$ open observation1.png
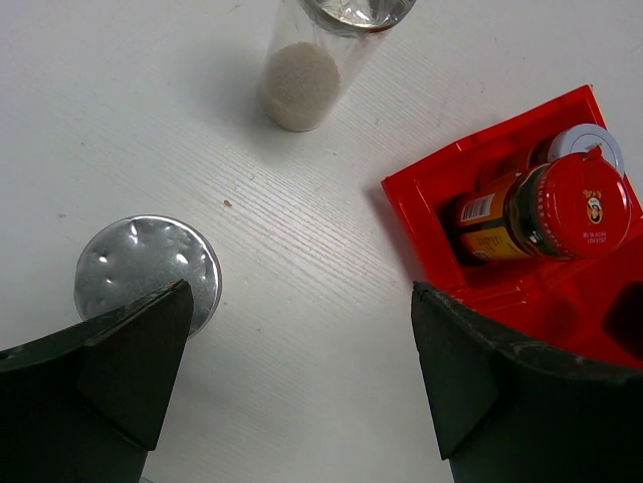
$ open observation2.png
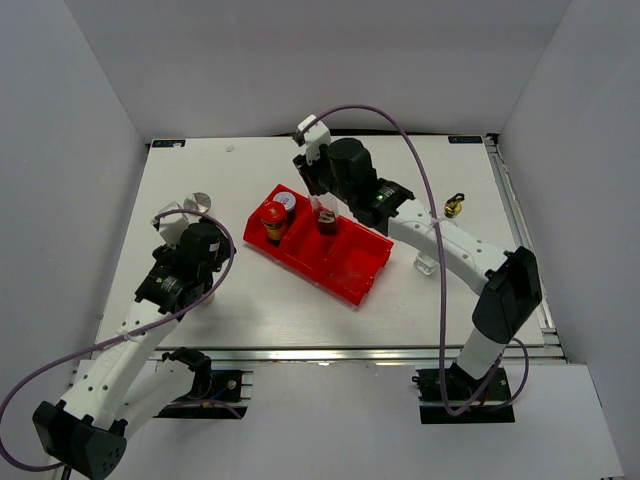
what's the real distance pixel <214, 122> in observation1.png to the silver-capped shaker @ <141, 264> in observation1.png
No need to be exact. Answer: About 19 centimeters.
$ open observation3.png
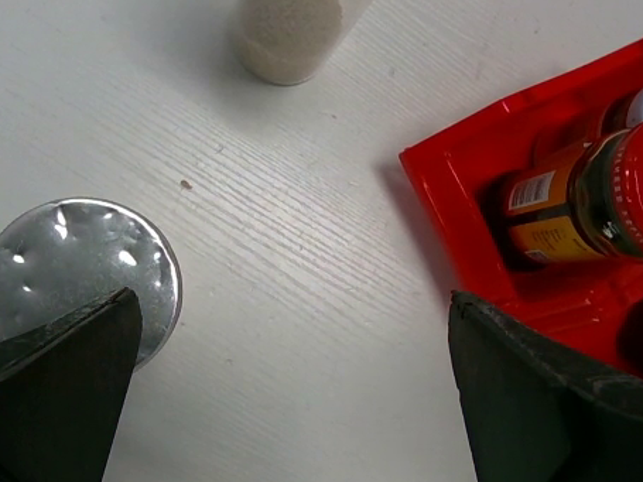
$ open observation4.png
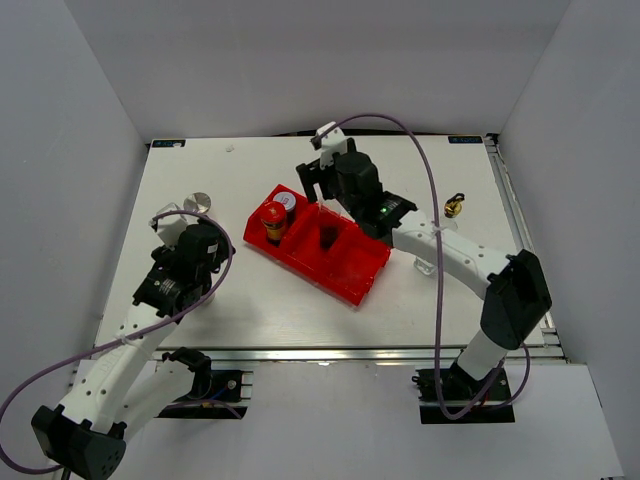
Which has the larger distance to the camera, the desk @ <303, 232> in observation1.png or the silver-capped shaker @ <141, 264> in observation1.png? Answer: The desk.
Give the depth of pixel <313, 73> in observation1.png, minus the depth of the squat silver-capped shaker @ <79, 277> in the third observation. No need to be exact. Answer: 8 centimeters.
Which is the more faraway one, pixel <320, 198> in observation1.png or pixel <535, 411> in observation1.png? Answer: Pixel <320, 198> in observation1.png.
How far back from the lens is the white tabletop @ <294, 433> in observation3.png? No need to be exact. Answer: About 32 centimeters.
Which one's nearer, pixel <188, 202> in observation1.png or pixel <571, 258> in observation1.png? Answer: Pixel <571, 258> in observation1.png.
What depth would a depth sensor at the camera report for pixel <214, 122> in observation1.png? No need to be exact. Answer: About 32 centimeters.
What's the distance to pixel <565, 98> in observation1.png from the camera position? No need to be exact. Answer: About 31 centimeters.
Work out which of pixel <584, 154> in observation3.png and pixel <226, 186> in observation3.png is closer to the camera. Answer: Pixel <584, 154> in observation3.png.
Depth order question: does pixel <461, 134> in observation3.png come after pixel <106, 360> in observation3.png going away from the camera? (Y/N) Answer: Y.
